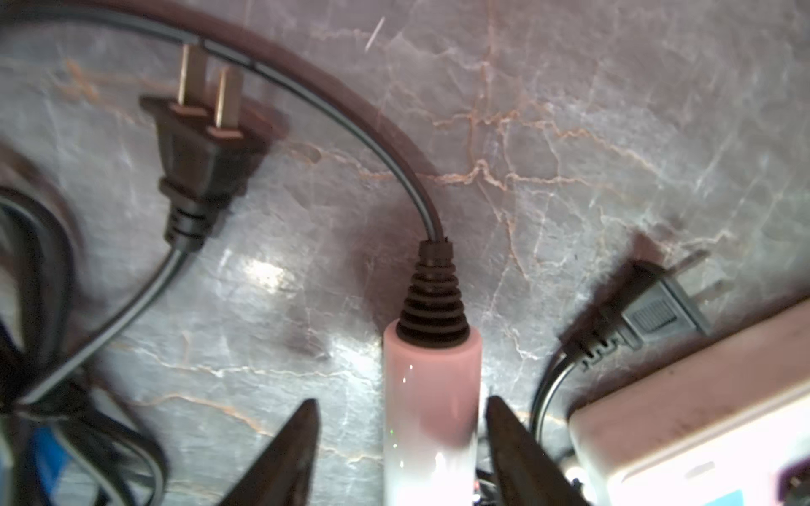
[request] For the TCP to reach the white T-shaped plastic blow dryer at pixel (x=431, y=385), what translation is needed in the TCP frame? Use cm.
[reply] right: 0.9 cm / up: 1.6 cm / back: 0.3 cm
[request] For the TCP to reach the black two-pin plug at pixel (x=197, y=144), what translation is needed in the TCP frame? Use cm.
[reply] left: 5.5 cm / up: 7.7 cm / forward: 1.8 cm
